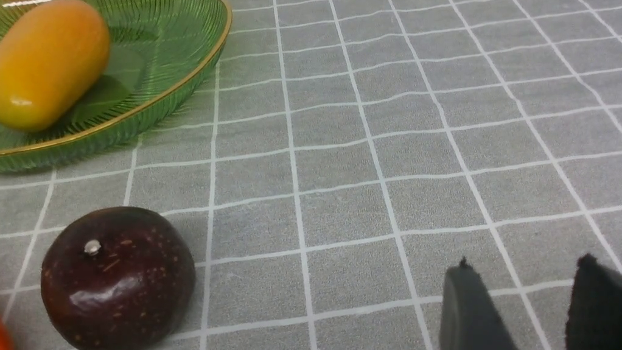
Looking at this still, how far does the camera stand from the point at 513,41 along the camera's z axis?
0.411 metres

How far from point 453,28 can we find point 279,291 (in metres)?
0.270

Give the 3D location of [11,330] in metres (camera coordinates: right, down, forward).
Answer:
(-0.143, 0.074, 0.266)

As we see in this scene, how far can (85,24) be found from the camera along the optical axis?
0.391 m

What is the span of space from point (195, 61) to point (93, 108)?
0.262 feet

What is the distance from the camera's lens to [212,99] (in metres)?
0.393

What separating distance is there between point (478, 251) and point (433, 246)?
0.022 meters

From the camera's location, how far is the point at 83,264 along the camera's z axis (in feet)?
0.737

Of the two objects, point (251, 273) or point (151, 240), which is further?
point (251, 273)

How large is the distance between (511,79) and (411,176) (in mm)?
119

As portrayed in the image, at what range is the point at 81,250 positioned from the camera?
22.7 centimetres

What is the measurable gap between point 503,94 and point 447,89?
0.036m

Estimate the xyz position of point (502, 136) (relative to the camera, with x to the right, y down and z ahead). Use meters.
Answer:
(0.116, -0.023, 0.335)

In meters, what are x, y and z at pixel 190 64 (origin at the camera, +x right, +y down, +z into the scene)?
(-0.089, -0.082, 0.411)

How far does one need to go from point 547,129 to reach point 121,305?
0.259 m

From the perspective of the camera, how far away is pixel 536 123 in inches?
13.43

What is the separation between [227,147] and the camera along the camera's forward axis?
13.84 inches

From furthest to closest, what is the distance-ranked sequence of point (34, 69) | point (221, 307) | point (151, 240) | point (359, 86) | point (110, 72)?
point (110, 72), point (359, 86), point (34, 69), point (221, 307), point (151, 240)

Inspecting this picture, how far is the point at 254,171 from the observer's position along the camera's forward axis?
1.093 feet

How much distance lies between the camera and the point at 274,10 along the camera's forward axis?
48.5cm

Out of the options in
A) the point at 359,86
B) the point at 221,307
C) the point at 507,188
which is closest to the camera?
the point at 221,307

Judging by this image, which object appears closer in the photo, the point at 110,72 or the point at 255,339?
the point at 255,339

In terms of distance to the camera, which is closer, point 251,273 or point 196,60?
point 251,273
